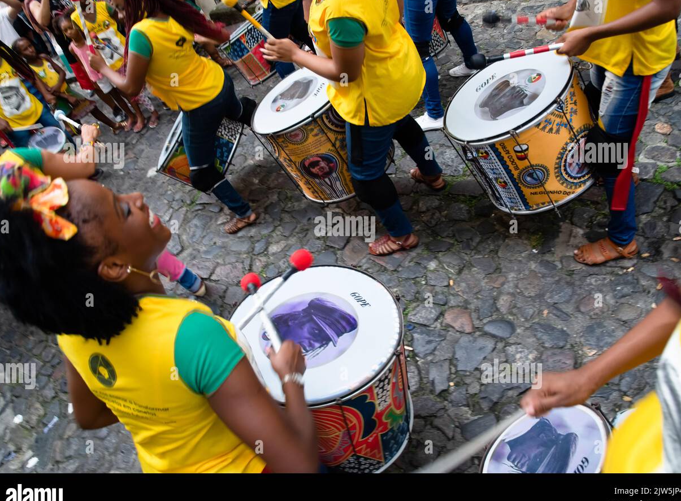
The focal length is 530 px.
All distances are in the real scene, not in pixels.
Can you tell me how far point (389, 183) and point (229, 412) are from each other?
2065 millimetres

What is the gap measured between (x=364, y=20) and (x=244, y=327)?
1481 mm

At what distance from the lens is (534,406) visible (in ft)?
4.93

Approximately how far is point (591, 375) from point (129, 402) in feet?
4.40

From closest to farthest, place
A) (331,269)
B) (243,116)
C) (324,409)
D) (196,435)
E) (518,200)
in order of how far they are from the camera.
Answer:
1. (196,435)
2. (324,409)
3. (331,269)
4. (518,200)
5. (243,116)

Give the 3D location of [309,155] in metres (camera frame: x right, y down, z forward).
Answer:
(-0.21, -0.64, 3.56)

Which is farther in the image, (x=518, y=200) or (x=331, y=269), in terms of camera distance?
(x=518, y=200)

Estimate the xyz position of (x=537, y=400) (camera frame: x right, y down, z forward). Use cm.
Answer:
(56, 43, 150)

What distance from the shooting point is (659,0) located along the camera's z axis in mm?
2130

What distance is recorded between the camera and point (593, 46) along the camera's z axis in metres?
2.54

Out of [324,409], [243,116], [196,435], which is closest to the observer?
[196,435]

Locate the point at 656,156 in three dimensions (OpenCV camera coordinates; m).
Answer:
(2.10, -0.63, 3.49)

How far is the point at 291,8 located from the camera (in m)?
4.80

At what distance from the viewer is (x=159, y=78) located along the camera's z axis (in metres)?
3.59

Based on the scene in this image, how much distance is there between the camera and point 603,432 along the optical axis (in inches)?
68.1

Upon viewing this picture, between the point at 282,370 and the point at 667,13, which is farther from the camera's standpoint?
the point at 667,13

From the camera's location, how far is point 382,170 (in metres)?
3.20

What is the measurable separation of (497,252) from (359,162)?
3.51ft

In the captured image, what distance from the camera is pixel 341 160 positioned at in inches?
141

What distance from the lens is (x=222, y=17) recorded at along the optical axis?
24.4ft

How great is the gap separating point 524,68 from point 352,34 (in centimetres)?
115

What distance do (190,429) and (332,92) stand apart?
2.11 metres
